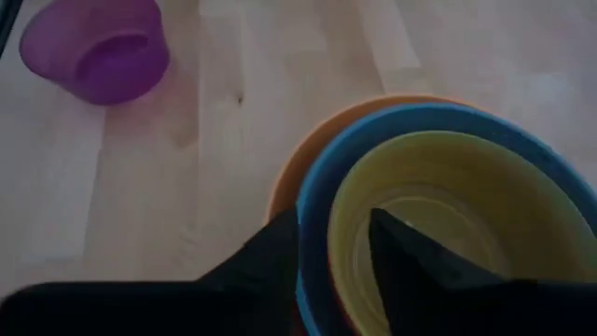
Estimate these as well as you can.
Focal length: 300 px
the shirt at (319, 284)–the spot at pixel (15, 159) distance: No shirt in view
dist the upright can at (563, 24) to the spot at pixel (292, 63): Can't see any upright can
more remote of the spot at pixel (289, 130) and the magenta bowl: The magenta bowl
